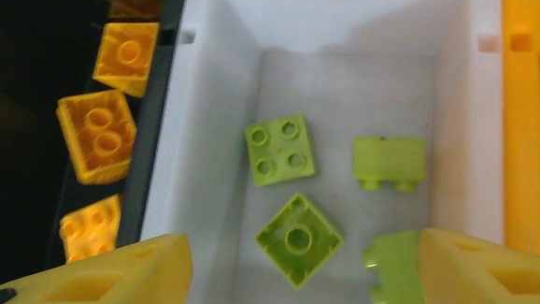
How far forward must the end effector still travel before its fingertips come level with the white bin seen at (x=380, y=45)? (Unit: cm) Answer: About 11.9 cm, forward only.
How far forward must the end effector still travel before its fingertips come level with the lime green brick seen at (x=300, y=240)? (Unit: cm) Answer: About 6.1 cm, forward only.
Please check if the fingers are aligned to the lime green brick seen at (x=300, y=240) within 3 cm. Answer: No
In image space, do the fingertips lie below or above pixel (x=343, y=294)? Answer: The fingertips appear above pixel (x=343, y=294) in the photo.
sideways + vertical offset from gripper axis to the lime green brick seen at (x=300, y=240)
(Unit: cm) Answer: Move 0.1 cm left and 5.8 cm down.
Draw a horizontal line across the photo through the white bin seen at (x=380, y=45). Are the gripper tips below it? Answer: Yes.
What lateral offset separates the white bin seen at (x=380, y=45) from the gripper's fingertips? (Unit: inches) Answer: Something like 1.6 in right.
